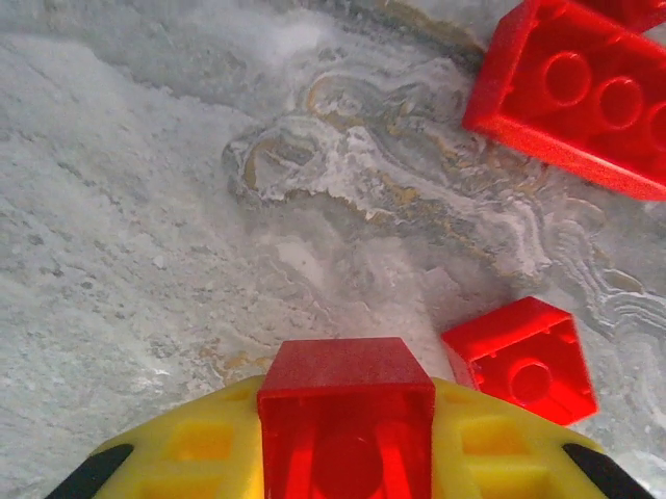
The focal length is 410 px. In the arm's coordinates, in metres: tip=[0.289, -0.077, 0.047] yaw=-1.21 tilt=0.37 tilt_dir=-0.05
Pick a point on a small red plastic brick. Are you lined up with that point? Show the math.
Small red plastic brick: pixel (348, 416)
Where the gripper would land: (343, 403)
Offset right in the image ≈ -0.002 m
Offset up in the image ≈ 0.008 m, after correcting for the viewing angle (in raw pixels, the point is below the landing spot)
Image right, in the arm's axes = (cos(yaw), sin(yaw)) = (cos(-1.21), sin(-1.21)) = (0.353, -0.936)
Image up, in the arm's axes = (-sin(yaw), cos(yaw)) = (0.936, 0.353)
Move = offset right * image right + offset up * image up = -0.002 * (0.353, -0.936) + 0.008 * (0.936, 0.353) = (0.007, 0.005) m
New position = tip + move = (0.289, -0.077) + (0.007, 0.005) = (0.296, -0.072) m
Length of the move = sqrt(0.007^2 + 0.005^2) = 0.009 m
Lined up (within 0.02 m)? 0.009 < 0.02, so yes
